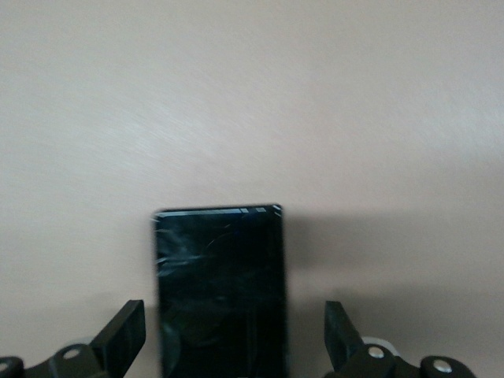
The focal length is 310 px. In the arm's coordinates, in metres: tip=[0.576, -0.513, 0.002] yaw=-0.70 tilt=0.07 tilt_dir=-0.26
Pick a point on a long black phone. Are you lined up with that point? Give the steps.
Long black phone: at (221, 287)
Going straight down, the gripper lands at: (235, 307)
Offset right in the image ~ -0.007 m
Offset up in the image ~ 0.020 m
Image right, in the arm's axes = (cos(yaw), sin(yaw)) = (cos(-0.70), sin(-0.70)) = (0.765, -0.644)
Image up, in the arm's axes = (-sin(yaw), cos(yaw)) = (0.644, 0.765)
Move = offset right * image right + offset up * image up = -0.007 * (0.765, -0.644) + 0.020 * (0.644, 0.765) = (0.008, 0.020) m
New position = tip + move = (0.576, -0.513) + (0.008, 0.020) = (0.584, -0.493) m
Distance to move = sqrt(0.008**2 + 0.020**2) = 0.022 m
Lined up (within 0.02 m)? 0.022 >= 0.02, so no
